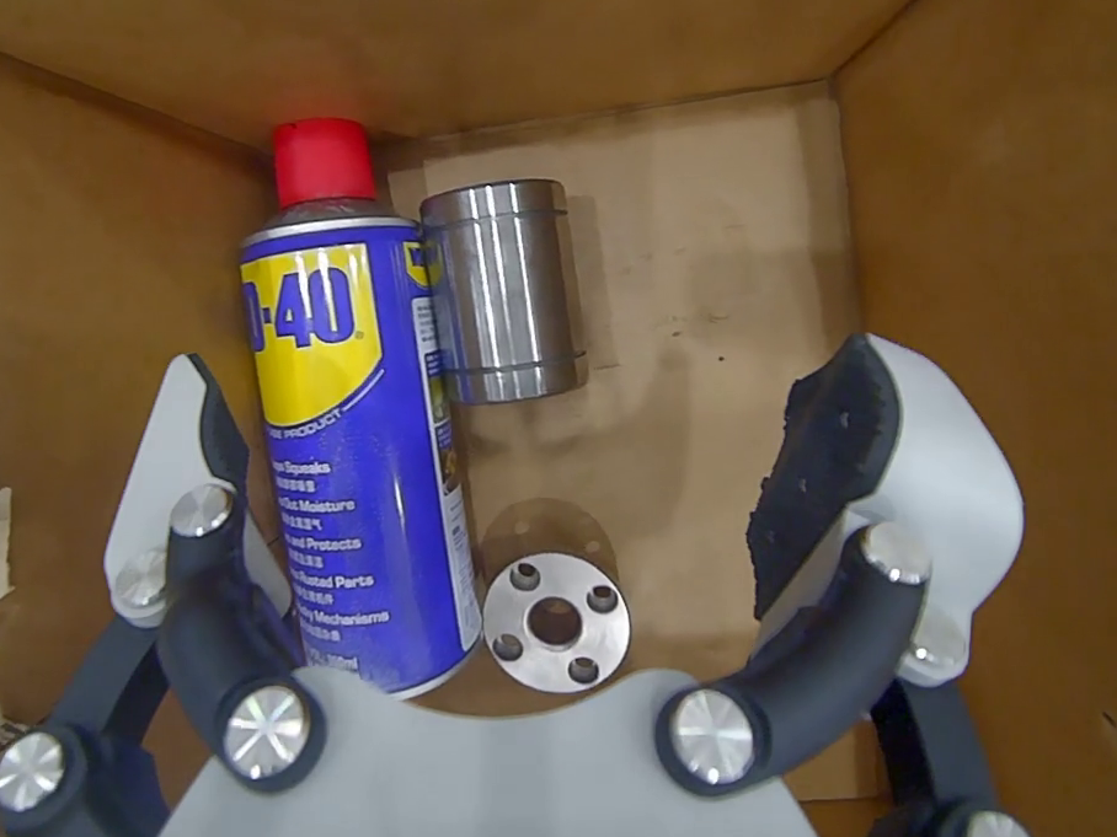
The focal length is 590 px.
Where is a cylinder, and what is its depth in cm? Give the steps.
Position in the image: (506, 294)
Edge pixels: (488, 183), (520, 402)
Size in the image = √((520 - 488)² + (402 - 183)²) = 221 px
True size ≈ 6.9 cm
Depth = focal length × true size / size in the image = 590 × 6.9 / 221 = 18.4 cm
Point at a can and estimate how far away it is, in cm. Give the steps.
Position in the image: (352, 440)
Edge pixels: (263, 423), (442, 395)
Size in the image = √((442 - 263)² + (423 - 395)²) = 181 px
True size ≈ 5.7 cm
Depth = focal length × true size / size in the image = 590 × 5.7 / 181 = 18.6 cm
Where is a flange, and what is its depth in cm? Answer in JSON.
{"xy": [555, 626], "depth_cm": 23.0}
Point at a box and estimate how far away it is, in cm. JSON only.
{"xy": [609, 11], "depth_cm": 14.1}
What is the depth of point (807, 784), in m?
0.234
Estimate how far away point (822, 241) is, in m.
0.216
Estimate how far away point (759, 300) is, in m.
0.222
